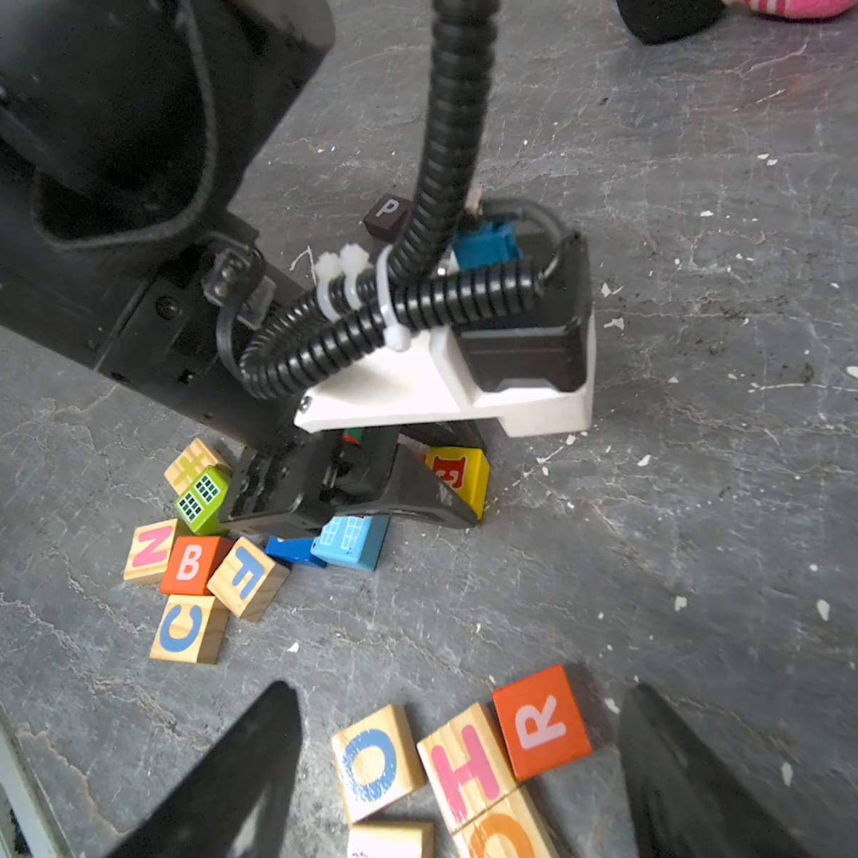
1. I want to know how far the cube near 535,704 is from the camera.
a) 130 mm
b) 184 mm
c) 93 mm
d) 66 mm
b
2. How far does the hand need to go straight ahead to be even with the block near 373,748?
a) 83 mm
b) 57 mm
b
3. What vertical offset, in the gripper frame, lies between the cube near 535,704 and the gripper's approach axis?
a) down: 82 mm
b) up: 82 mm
a
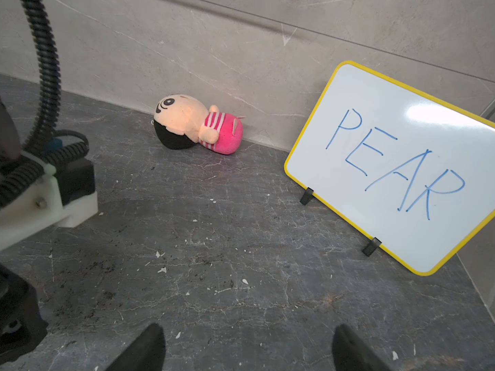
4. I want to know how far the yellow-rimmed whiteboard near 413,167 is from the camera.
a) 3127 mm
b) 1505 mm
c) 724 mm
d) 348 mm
d
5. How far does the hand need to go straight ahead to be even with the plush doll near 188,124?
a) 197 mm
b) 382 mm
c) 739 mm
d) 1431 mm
b
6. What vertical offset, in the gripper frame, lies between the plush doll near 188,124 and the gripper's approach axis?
Up: 17 mm
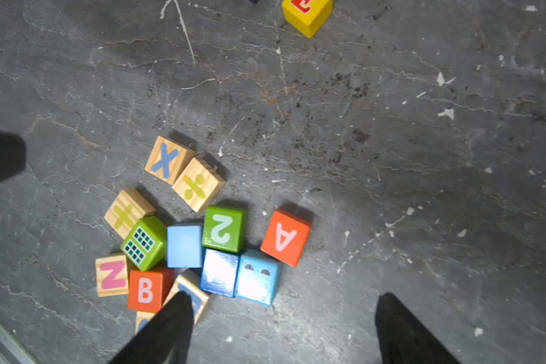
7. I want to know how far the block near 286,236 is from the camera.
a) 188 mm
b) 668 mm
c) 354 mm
a
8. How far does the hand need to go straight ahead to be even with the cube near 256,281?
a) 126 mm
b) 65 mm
b
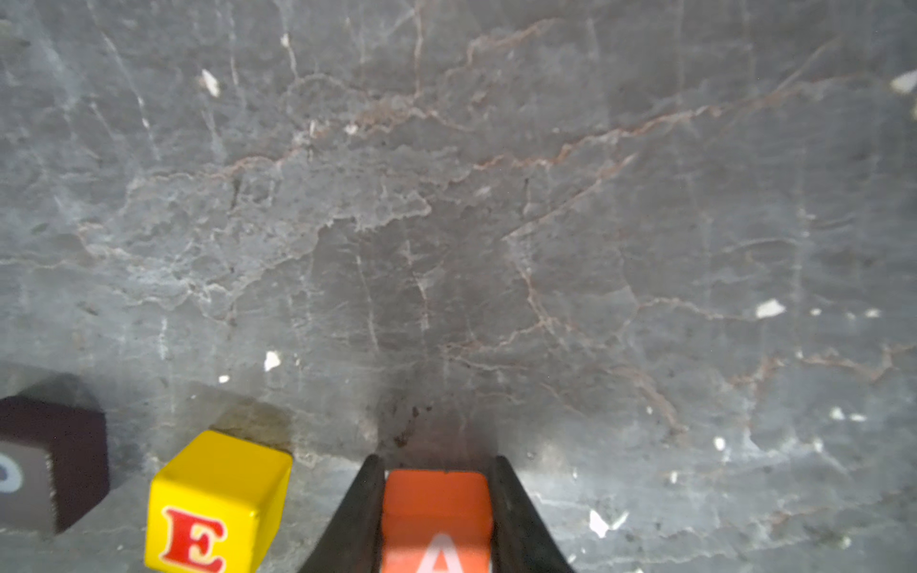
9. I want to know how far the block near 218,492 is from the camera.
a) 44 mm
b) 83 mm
b
